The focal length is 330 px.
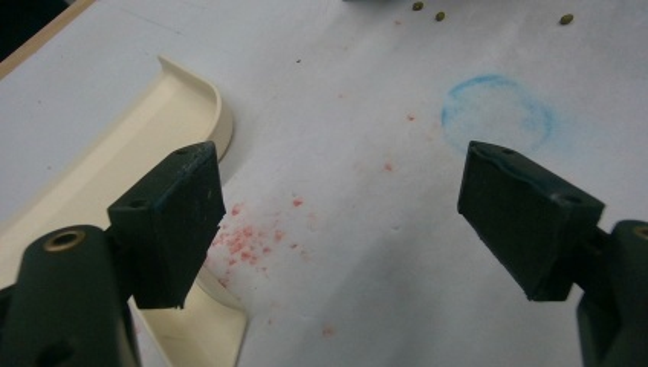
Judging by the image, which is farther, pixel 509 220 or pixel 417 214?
pixel 417 214

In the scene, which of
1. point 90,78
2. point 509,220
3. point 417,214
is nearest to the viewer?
point 509,220

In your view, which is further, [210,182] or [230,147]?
[230,147]

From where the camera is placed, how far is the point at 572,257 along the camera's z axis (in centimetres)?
7.1

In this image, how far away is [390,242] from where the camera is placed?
0.136 m

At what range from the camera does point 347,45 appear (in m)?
0.198

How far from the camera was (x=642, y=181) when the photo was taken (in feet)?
0.397

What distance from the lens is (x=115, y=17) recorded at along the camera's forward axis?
0.999ft

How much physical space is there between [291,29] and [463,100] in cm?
12.5

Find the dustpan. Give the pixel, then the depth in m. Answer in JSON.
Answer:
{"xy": [113, 161], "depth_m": 0.204}

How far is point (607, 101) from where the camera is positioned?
0.453ft

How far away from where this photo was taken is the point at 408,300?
12.4 centimetres

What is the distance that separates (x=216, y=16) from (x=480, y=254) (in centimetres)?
24.9

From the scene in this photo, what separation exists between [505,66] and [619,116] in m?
0.051

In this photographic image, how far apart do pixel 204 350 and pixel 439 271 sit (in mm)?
99

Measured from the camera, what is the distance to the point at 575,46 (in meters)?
0.154

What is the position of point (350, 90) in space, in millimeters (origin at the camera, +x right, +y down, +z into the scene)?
(15, -50, 180)

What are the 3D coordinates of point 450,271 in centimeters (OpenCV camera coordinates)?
(4.8, 3.3, 12.5)
